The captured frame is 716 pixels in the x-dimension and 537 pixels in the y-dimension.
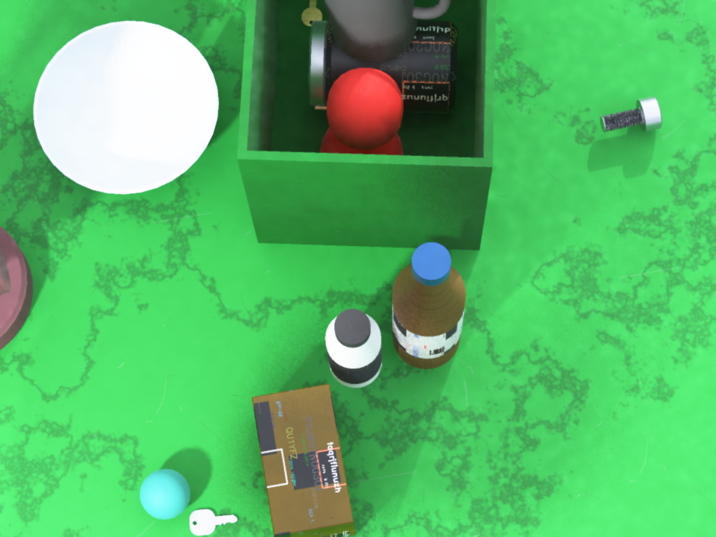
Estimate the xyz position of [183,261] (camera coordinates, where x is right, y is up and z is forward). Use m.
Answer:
(-0.157, 0.006, 1.581)

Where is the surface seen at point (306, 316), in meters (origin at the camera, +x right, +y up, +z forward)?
(-0.046, -0.043, 1.564)

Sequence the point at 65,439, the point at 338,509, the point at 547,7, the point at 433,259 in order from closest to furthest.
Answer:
1. the point at 433,259
2. the point at 338,509
3. the point at 65,439
4. the point at 547,7

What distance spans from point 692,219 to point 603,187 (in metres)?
0.085

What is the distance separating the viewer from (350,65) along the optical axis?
1543 mm

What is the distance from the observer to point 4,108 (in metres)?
1.627

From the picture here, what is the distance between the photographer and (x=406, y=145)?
63.18 inches

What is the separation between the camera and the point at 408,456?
60.08 inches

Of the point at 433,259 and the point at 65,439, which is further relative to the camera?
the point at 65,439

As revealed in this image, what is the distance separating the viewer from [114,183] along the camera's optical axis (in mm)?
1581

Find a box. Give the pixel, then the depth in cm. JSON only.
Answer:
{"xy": [303, 463], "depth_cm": 145.1}

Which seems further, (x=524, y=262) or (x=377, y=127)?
(x=524, y=262)

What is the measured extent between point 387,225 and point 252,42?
0.708ft

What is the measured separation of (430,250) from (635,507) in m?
0.334

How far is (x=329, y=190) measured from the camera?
143.7 cm

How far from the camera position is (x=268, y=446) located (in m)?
1.456

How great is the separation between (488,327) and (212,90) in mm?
329

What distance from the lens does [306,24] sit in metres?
1.638

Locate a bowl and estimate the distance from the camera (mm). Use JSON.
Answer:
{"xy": [125, 107], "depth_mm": 1620}
